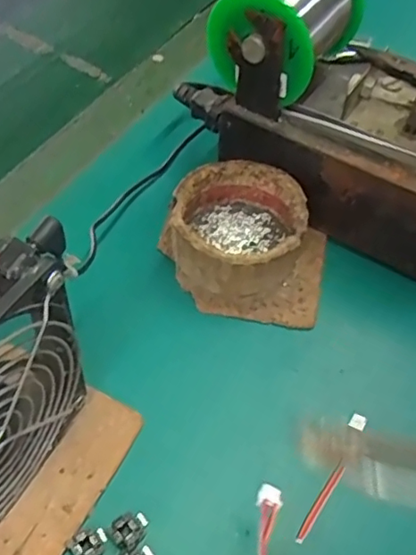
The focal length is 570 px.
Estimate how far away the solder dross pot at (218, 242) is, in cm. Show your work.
Edge pixels: (161, 231), (307, 230)
Physical size: about 9.4 cm
Size in pixels = sqrt((307 - 161)^2 + (231 - 230)^2) = 146 px
Distance from the camera = focal length * physical size / size in pixels = 570 * 9.4 / 146 = 36.7 cm
